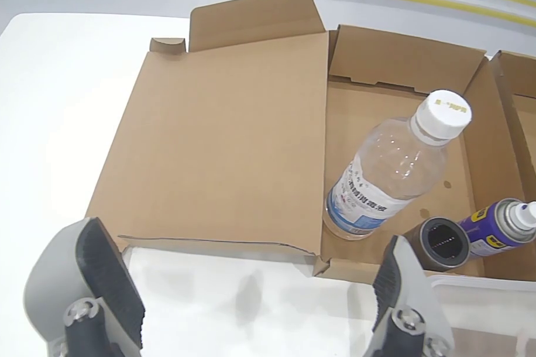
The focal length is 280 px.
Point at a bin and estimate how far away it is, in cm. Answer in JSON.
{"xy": [522, 309], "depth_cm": 30.1}
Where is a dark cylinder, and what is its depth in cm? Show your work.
Pixel: (441, 245)
Opposite edges: (426, 219), (453, 268)
Size in the image = √((453 − 426)² + (268 − 219)²) = 56 px
Physical size ≈ 4.9 cm
Distance from the camera = focal length × physical size ÷ size in the image = 280 × 4.9 ÷ 56 = 24.5 cm
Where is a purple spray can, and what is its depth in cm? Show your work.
Pixel: (499, 227)
Opposite edges: (496, 202), (513, 248)
Size in the image = √((513 − 496)² + (248 − 202)²) = 49 px
Physical size ≈ 4.3 cm
Distance from the camera = focal length × physical size ÷ size in the image = 280 × 4.3 ÷ 49 = 24.6 cm
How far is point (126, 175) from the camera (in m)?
0.343
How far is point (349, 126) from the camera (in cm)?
38.4
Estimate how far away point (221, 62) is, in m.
0.389
